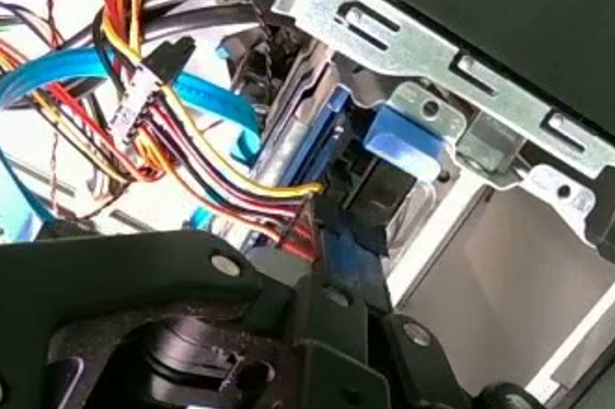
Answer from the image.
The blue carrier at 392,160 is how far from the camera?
Close to 16.0 cm.
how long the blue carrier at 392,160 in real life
Around 1.9 cm, longest side.
